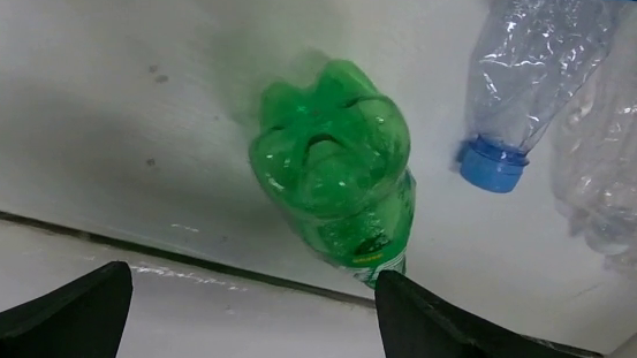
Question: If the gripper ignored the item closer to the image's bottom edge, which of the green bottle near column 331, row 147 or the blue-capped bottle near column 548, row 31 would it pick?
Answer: the blue-capped bottle

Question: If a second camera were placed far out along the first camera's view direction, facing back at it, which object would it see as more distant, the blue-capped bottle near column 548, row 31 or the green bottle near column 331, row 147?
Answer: the green bottle

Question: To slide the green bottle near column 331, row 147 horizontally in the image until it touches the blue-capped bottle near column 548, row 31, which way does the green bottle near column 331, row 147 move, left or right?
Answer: right

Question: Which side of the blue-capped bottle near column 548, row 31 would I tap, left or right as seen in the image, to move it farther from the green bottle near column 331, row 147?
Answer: left

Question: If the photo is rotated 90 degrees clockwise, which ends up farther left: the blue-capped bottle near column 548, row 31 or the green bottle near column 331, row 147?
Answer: the green bottle

